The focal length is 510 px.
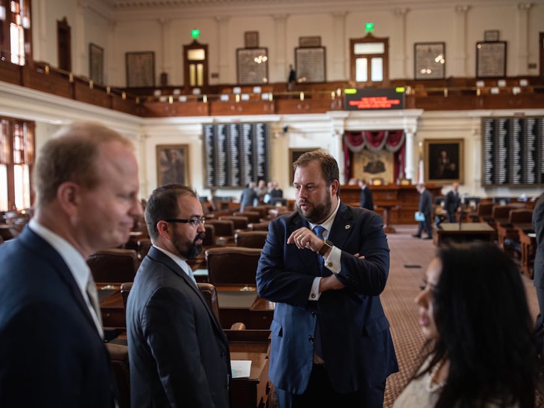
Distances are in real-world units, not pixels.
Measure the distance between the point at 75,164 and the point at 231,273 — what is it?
343 centimetres

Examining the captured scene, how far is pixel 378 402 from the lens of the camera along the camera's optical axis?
220 cm

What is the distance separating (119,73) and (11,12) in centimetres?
756

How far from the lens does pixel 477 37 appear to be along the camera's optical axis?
21747mm

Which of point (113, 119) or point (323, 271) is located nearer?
point (323, 271)

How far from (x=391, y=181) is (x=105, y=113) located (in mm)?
10854

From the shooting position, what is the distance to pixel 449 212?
1311 centimetres

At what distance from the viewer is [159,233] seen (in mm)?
1925

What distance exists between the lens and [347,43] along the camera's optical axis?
22.3m

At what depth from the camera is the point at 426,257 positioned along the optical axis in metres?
10.4

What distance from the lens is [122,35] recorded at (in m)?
23.2

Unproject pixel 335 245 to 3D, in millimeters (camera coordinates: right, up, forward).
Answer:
(284, -188, 2258)

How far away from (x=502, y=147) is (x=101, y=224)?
783 inches

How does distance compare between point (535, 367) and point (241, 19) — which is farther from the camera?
point (241, 19)

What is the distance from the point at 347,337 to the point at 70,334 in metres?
1.37

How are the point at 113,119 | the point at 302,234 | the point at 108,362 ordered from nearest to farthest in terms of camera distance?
the point at 108,362 < the point at 302,234 < the point at 113,119

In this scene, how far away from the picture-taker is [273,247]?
2.37 meters

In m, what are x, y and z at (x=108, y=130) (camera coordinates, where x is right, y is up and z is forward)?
(-0.38, 0.17, 1.19)

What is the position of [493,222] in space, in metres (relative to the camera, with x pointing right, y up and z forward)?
(5.05, -0.41, 11.42)

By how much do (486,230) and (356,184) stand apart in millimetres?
9903

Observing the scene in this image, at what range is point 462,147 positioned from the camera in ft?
62.8

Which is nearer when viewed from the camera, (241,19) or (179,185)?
(179,185)

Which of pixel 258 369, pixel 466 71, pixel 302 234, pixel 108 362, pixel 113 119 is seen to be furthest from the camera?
pixel 466 71
